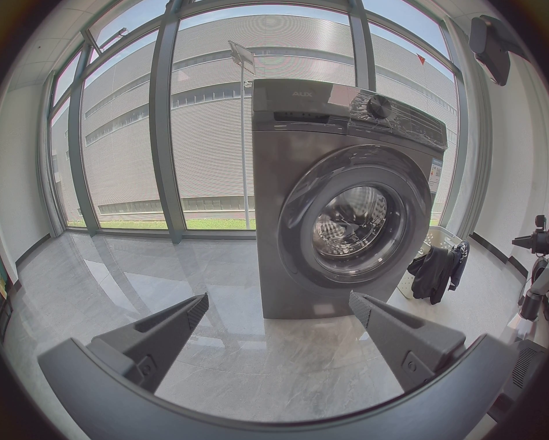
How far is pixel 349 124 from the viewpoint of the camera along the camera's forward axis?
0.916 ft

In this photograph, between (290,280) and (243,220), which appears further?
(243,220)

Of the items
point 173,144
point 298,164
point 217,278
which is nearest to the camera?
point 298,164

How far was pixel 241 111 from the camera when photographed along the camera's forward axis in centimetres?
89.1

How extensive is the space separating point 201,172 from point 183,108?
52.5 cm

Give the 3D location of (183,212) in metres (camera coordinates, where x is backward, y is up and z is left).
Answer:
(-1.206, 0.069, 0.805)

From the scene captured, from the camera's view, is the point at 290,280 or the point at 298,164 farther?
the point at 290,280

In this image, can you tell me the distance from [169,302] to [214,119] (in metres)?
1.192

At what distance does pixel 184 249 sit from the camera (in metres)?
1.088

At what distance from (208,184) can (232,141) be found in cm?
38.3

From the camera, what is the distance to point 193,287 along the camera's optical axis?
0.753m

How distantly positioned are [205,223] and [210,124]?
0.803m

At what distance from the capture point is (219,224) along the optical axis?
1265mm

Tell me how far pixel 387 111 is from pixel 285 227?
1.234ft

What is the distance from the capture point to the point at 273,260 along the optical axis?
0.443 metres

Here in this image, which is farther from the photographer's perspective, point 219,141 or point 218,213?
point 218,213

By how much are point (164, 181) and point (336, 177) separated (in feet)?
3.856

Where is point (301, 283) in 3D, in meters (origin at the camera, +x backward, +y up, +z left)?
(-0.459, -0.205, -0.086)

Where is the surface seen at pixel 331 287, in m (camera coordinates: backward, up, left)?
(-0.493, -0.241, -0.203)

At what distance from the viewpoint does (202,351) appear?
44.6 cm

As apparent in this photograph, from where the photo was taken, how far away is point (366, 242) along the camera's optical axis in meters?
0.486

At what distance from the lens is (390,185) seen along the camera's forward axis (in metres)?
0.321

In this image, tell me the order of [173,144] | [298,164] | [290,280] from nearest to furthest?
[298,164] → [290,280] → [173,144]
